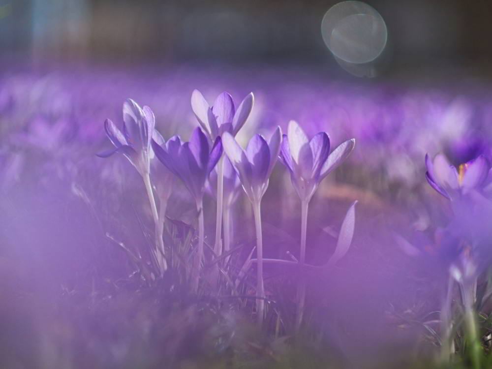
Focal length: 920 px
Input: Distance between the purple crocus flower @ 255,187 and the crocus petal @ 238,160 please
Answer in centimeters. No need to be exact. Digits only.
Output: 2
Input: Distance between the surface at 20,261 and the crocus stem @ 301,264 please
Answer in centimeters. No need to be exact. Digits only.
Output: 15
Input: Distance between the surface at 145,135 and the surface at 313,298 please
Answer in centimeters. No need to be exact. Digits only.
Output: 12
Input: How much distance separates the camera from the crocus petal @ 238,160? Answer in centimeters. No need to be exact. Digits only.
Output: 45
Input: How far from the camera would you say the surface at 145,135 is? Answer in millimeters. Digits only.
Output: 468
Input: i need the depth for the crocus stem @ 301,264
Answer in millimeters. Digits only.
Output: 452
